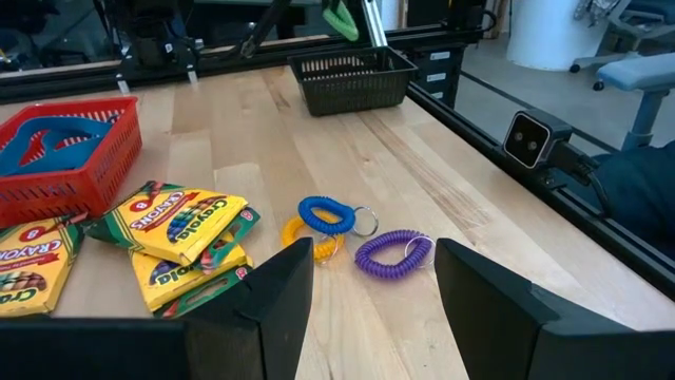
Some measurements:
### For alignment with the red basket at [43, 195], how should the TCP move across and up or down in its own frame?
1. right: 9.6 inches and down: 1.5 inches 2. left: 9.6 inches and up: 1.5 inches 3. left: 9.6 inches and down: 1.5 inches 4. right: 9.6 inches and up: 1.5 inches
3

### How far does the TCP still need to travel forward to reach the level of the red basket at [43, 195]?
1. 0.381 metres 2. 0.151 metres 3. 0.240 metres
2

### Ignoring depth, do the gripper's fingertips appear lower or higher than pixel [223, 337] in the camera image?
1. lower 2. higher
2

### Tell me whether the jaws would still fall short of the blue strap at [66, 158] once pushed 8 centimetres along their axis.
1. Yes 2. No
1

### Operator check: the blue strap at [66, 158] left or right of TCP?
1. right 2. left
2

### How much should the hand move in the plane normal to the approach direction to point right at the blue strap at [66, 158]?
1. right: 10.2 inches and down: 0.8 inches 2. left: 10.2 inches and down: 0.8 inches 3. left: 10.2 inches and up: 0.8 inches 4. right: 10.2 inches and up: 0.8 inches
2

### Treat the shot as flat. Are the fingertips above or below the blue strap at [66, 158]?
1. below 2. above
1

